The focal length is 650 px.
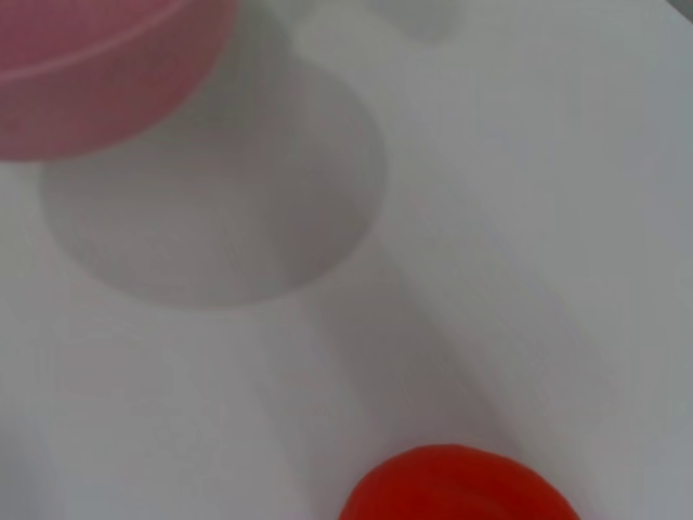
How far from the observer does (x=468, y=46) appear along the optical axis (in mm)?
344

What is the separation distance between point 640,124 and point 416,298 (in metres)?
0.149

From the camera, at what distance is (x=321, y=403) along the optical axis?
255mm

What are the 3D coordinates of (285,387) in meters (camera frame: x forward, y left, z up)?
(0.256, 0.027, -0.049)

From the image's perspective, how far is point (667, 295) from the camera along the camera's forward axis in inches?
11.15

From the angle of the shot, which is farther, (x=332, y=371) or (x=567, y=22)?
(x=567, y=22)

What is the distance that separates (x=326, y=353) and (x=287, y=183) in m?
0.082

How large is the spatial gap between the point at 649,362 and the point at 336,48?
0.210 m

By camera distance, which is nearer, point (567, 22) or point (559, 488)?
point (559, 488)

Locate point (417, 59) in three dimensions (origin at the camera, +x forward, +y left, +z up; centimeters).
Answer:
(33.8, -3.3, 10.4)

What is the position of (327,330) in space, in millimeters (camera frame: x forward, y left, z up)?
(268, 11, -28)

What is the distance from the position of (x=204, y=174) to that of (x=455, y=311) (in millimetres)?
127

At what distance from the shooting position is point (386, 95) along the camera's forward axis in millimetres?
325

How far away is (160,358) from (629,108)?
251mm

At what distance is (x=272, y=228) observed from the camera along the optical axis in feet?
0.935

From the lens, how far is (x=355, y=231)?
0.289 metres

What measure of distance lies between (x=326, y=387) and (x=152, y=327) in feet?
0.243

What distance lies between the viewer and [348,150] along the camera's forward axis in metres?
0.309

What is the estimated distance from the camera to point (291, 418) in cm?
25.1

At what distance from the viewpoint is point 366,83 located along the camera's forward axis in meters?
0.328

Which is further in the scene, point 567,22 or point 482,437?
point 567,22
